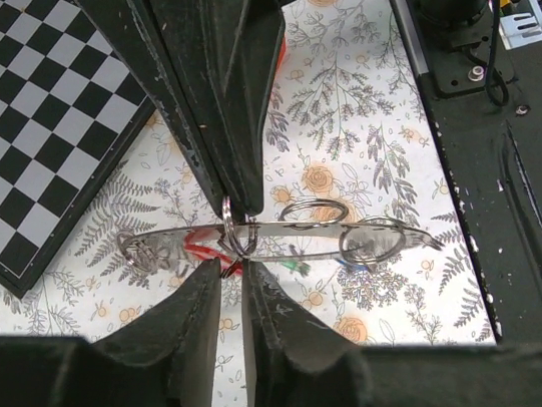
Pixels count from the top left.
Question: For my depth test, please say which of the spot at <274, 179> and the spot at <53, 387> is the farther object.
Answer: The spot at <274, 179>

Question: In this image, is the spot at <377, 40> over 30 inches away from the camera? Answer yes or no.
Answer: No

Question: Find the distance between the spot at <317, 64> and the camera. Use inches.
Answer: 18.4 inches

Question: Along the viewing direction, how far away is the spot at <112, 169>, in inches?
Answer: 17.4 inches

